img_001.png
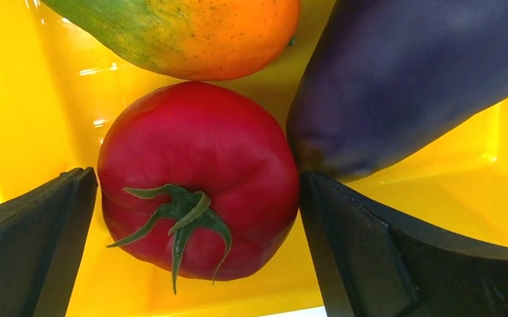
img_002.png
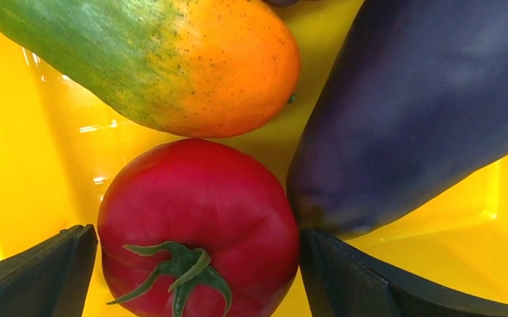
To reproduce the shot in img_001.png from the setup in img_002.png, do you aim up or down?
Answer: down
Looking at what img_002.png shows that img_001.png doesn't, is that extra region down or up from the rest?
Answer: up
